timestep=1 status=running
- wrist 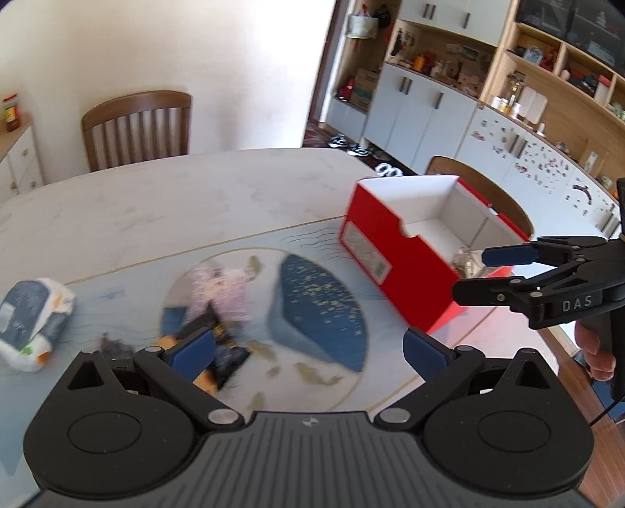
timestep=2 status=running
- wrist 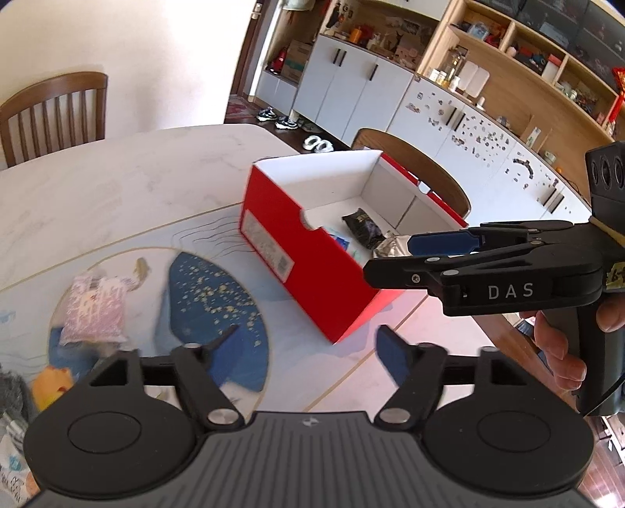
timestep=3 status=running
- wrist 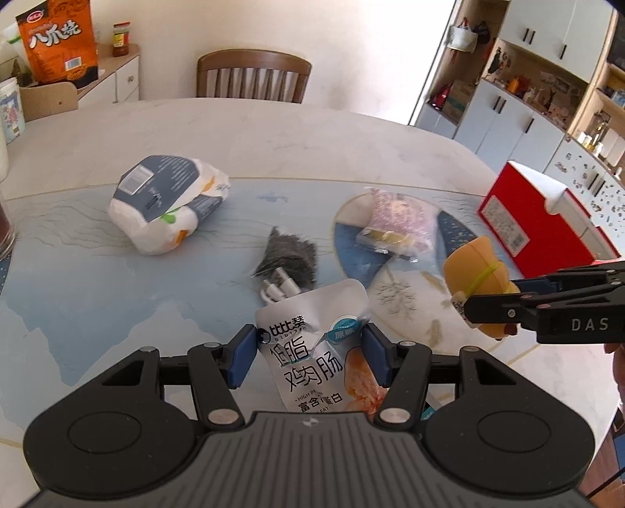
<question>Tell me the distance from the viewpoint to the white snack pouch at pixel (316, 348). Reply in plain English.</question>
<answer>Depth: 14 centimetres.</answer>
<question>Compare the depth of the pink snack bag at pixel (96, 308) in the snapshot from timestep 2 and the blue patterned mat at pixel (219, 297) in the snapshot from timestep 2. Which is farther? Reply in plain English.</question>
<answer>The blue patterned mat sits farther back.</answer>
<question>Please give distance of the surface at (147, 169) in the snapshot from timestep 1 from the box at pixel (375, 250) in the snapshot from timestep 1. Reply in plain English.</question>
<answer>Roughly 47 centimetres in a straight line.</answer>
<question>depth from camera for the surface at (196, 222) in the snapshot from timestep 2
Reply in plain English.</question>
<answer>Looks like 39 centimetres.</answer>
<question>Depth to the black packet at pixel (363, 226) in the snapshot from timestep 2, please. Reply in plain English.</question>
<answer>About 46 centimetres.</answer>
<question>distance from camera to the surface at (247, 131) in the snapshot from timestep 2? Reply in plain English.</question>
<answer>I'd say 63 centimetres.</answer>
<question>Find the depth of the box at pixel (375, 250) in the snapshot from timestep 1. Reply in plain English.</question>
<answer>40 centimetres, roughly.</answer>
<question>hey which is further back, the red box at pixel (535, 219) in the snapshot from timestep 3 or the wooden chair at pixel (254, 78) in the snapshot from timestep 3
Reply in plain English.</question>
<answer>The farther one is the wooden chair.</answer>
